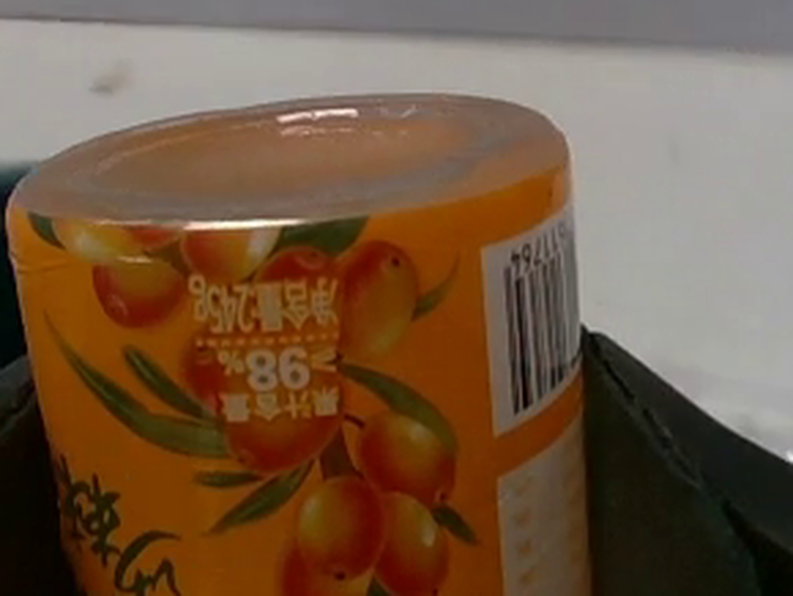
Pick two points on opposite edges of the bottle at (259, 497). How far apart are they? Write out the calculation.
True size ~ 5.7 cm
Edge pixels: (62, 511), (586, 474)
Apparent size = sqrt((586 - 62)**2 + (511 - 474)**2) = 525 px
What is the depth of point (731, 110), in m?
0.574
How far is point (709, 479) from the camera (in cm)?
9.2
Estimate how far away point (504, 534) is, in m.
0.110
